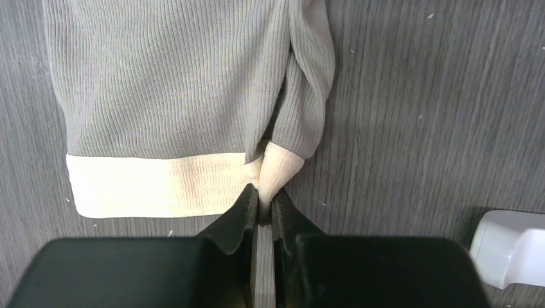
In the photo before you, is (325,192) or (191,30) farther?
(325,192)

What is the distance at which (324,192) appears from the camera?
15.2 centimetres

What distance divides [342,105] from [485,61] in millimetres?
65

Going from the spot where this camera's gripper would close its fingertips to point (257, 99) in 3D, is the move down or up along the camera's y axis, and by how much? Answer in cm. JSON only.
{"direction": "up", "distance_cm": 4.6}

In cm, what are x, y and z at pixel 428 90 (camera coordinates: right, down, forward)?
(7.6, -3.2, 13.0)

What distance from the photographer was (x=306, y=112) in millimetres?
128

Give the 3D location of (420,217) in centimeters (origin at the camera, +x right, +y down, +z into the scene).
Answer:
(8.2, 3.2, 14.9)

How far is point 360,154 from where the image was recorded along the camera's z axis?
144 mm

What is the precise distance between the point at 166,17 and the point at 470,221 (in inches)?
7.23

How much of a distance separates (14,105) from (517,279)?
0.280 m

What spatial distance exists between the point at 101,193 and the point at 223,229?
0.108m

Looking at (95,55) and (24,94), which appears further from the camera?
(24,94)

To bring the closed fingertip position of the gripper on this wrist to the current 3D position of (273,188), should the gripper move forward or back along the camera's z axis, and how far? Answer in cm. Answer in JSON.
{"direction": "back", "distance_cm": 2.5}

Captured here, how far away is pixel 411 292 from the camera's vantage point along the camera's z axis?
31mm

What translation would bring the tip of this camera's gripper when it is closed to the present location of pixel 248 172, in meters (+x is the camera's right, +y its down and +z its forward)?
(-0.007, -0.011, -0.010)

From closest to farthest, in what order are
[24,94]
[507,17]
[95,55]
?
[507,17], [95,55], [24,94]

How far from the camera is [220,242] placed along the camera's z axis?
0.074 m

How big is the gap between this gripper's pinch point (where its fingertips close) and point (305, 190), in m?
0.024

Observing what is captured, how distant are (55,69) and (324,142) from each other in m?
0.145

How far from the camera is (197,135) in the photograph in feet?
0.471

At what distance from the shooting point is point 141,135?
145 mm

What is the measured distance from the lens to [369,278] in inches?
1.24

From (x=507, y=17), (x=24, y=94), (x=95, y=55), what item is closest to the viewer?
(x=507, y=17)

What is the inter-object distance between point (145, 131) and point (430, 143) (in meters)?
0.145

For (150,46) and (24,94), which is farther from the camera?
(24,94)

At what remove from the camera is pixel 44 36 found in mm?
149

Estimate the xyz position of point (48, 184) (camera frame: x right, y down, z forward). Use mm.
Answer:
(-142, 17, 177)
